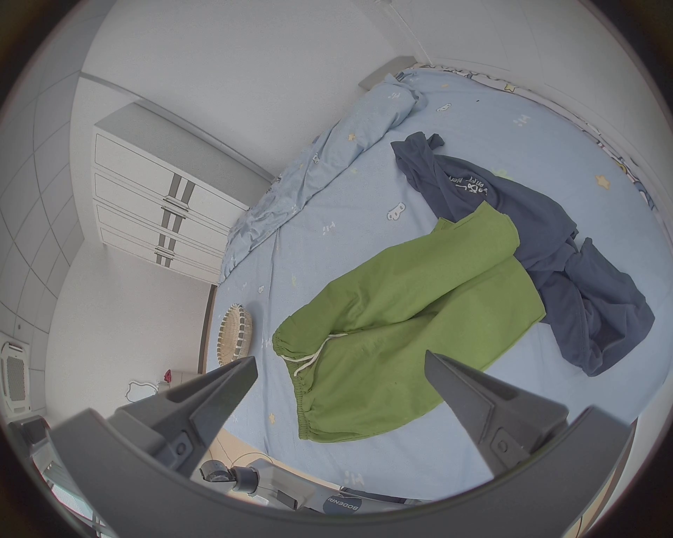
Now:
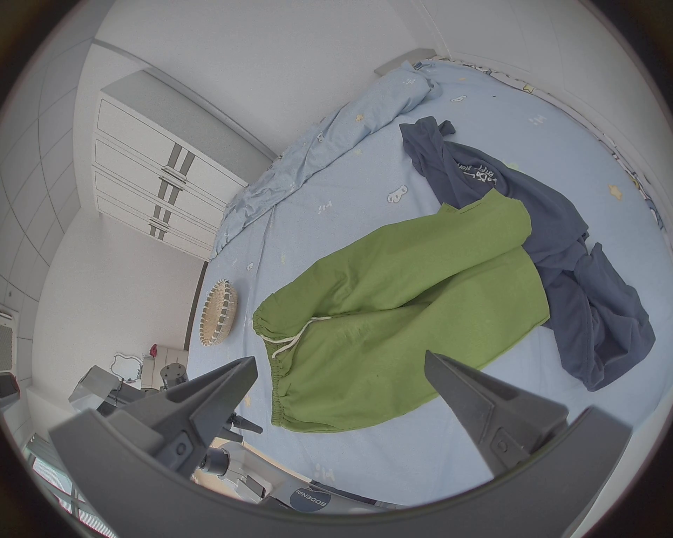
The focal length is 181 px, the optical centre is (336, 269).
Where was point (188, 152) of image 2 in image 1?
[188, 181]
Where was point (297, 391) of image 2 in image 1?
[321, 405]
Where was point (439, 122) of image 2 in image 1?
[427, 136]
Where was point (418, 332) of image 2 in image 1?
[428, 341]
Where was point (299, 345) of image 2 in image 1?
[319, 361]
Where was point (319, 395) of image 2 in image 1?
[343, 406]
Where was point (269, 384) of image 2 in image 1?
[293, 401]
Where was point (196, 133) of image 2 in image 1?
[193, 162]
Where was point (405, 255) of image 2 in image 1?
[410, 274]
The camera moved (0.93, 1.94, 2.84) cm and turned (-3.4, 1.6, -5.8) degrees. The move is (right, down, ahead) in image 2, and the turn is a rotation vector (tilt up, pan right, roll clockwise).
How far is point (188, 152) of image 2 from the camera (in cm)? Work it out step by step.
In image 1: (188, 181)
Lens distortion: too large to triangulate
Depth ≈ 91.9 cm
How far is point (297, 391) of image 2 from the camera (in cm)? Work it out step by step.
In image 1: (321, 405)
Lens distortion: too large to triangulate
Depth ≈ 31.2 cm
